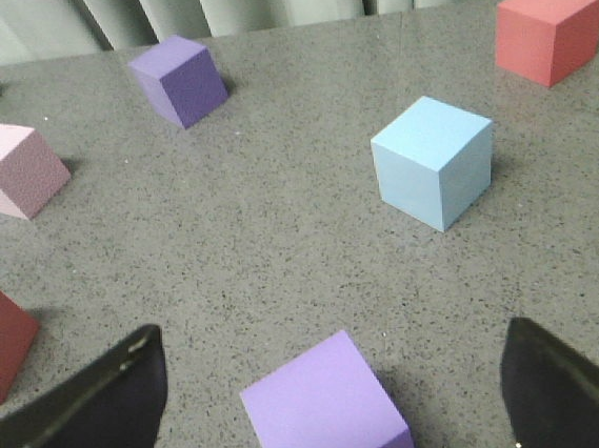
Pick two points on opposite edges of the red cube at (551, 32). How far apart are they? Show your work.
Physical size ≈ 9.2 cm
Edges: (496, 18), (597, 45)
Apparent size = √((597 − 496)² + (45 − 18)²) = 105 px
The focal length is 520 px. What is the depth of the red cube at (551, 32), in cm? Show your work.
Depth = focal length × physical size / apparent size = 520 × 9.2 / 105 = 45.6 cm
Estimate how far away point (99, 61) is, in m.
0.670
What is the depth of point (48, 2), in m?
0.651
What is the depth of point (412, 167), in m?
0.349
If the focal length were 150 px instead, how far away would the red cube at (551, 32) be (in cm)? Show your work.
Depth = focal length × physical size / apparent size = 150 × 9.2 / 105 = 13.1 cm
